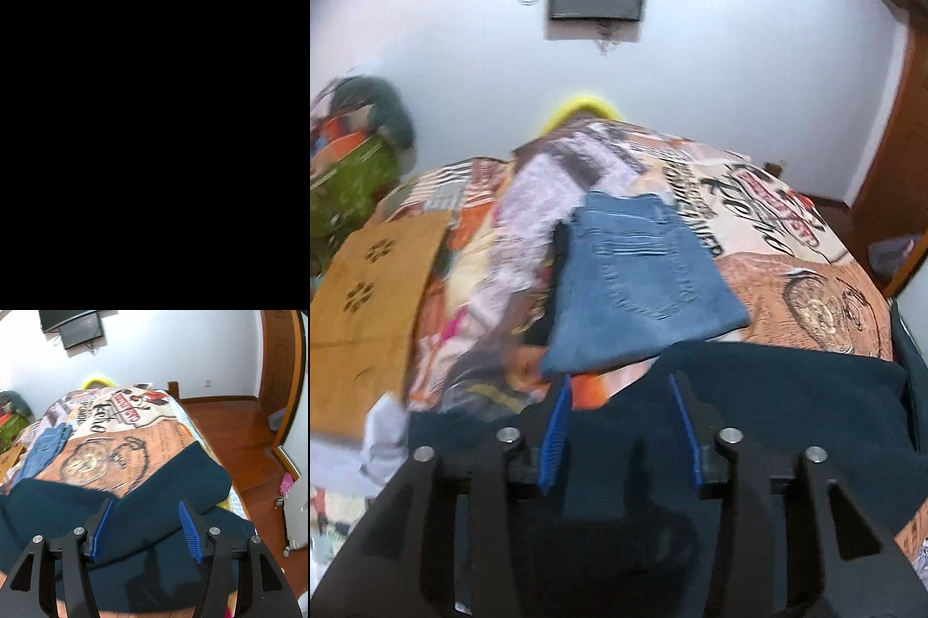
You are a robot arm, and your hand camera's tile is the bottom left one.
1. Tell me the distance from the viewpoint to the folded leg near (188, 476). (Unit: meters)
0.265 m
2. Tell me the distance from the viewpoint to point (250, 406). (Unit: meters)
1.555 m
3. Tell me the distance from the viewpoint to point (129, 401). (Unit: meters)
0.526 m
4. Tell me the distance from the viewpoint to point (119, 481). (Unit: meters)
0.286 m
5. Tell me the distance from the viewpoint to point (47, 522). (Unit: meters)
0.188 m
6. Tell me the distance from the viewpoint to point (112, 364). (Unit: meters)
1.132 m
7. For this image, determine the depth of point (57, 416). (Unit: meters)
0.585 m
